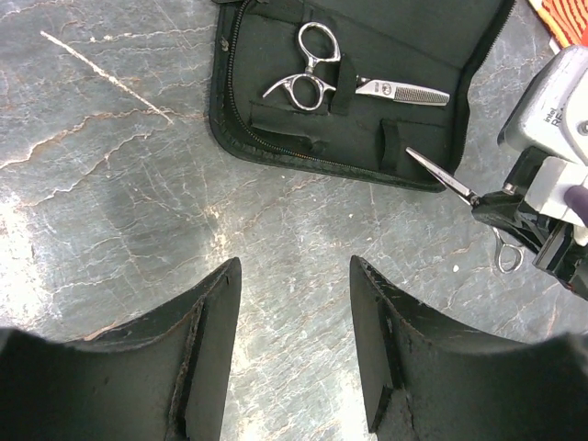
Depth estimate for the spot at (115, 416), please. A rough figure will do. 6 cm.
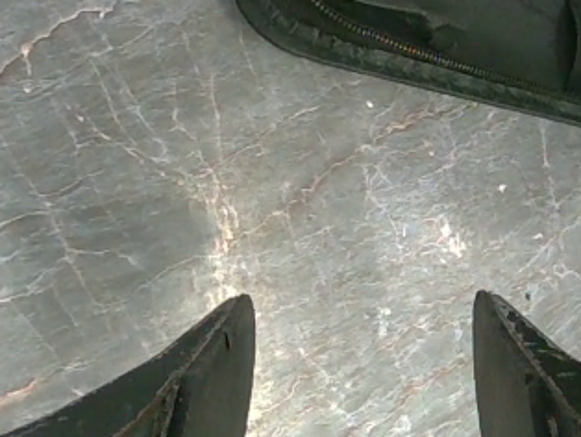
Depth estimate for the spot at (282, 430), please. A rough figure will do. 24 cm.
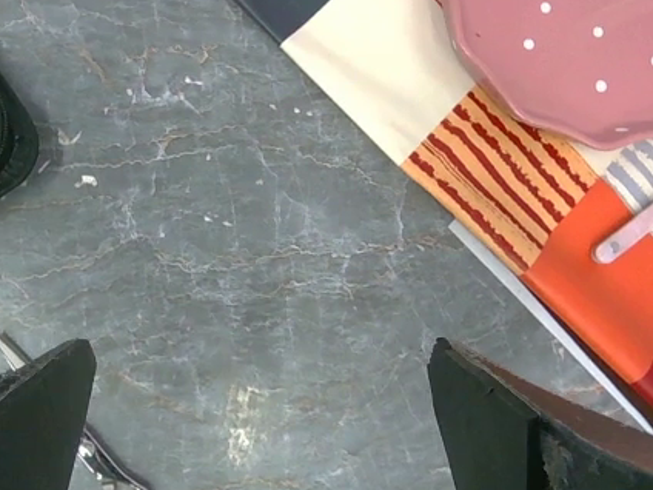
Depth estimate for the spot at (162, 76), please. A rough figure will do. 32 cm.
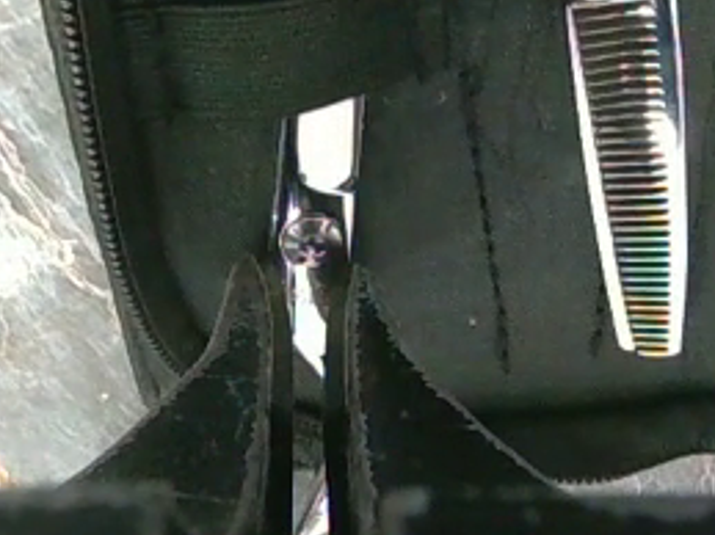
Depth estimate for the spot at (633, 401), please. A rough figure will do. 18 cm.
